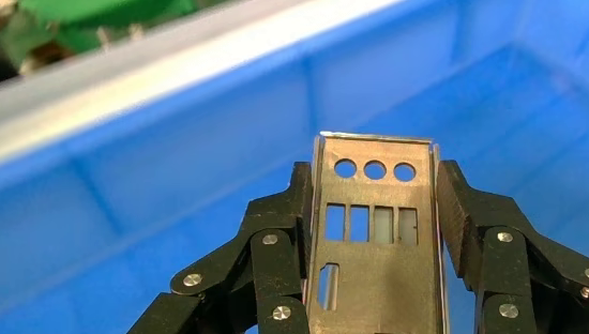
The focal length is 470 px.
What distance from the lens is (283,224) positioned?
0.418 ft

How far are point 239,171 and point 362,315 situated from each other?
5.67 inches

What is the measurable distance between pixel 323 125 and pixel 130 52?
6.53 inches

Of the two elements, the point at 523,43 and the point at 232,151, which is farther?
the point at 523,43

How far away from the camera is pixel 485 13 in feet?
1.018

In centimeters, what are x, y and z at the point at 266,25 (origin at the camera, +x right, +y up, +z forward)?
(-2.2, 11.5, 38.3)

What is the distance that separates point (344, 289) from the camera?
149 millimetres

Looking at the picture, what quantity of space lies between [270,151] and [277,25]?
0.499 feet

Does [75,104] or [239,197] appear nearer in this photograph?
[239,197]

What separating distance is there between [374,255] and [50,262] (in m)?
0.167

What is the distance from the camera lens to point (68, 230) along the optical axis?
0.231 metres

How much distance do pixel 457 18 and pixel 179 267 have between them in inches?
9.00

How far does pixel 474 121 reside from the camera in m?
0.301

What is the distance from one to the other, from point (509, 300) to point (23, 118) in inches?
12.56

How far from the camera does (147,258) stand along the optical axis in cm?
25.1

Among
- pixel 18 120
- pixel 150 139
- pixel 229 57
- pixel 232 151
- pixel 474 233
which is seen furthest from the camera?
pixel 229 57

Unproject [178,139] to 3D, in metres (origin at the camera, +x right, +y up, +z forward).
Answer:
(-0.056, 0.013, 0.233)

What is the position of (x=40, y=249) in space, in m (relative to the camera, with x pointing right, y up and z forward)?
(-0.117, -0.039, 0.229)

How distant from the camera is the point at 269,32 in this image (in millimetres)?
376

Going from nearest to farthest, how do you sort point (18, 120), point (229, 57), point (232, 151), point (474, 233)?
1. point (474, 233)
2. point (232, 151)
3. point (18, 120)
4. point (229, 57)

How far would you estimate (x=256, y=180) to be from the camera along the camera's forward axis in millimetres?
280

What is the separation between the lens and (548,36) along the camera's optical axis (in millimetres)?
328

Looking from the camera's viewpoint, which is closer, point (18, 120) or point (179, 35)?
point (18, 120)
